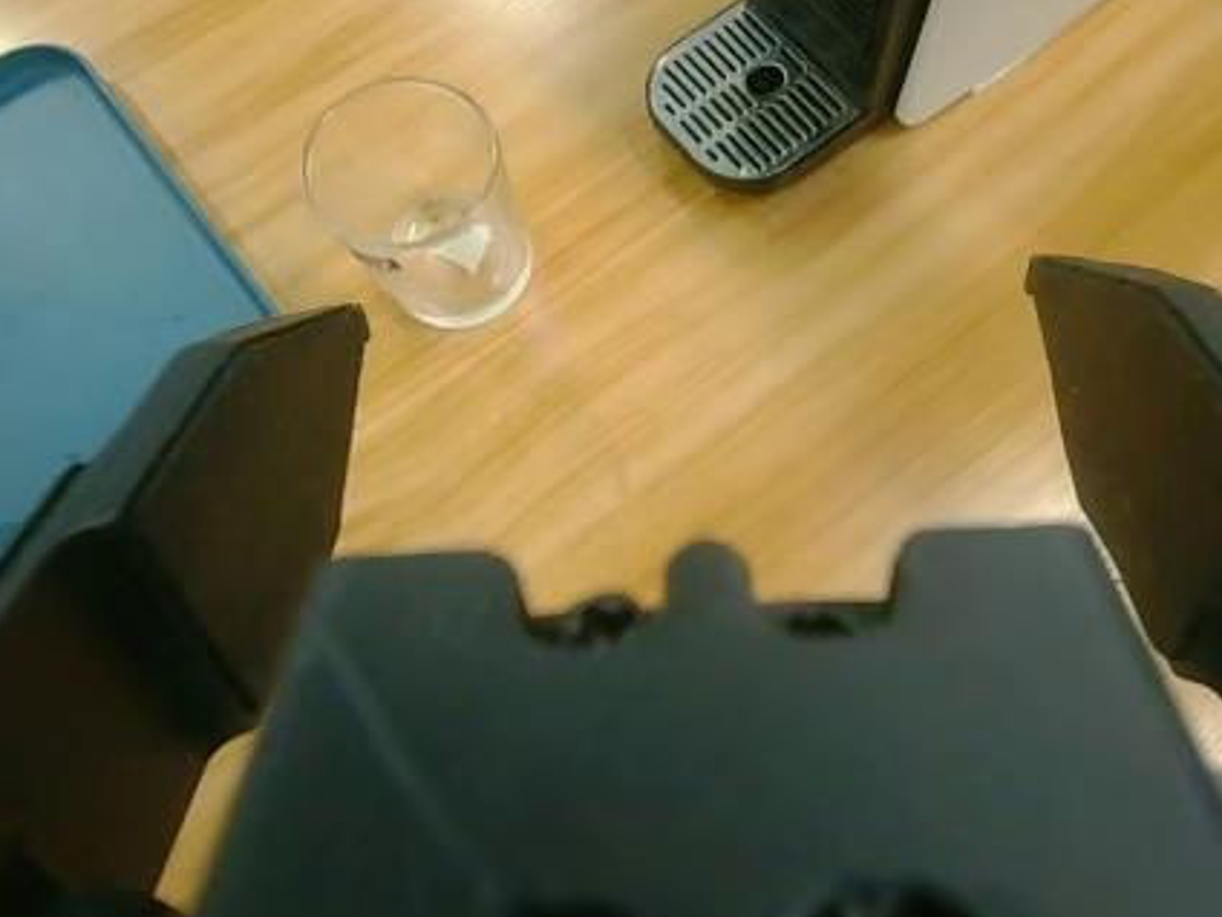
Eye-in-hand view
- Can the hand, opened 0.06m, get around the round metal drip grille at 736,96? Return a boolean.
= False
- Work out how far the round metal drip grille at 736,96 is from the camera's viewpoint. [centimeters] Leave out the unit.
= 38.7
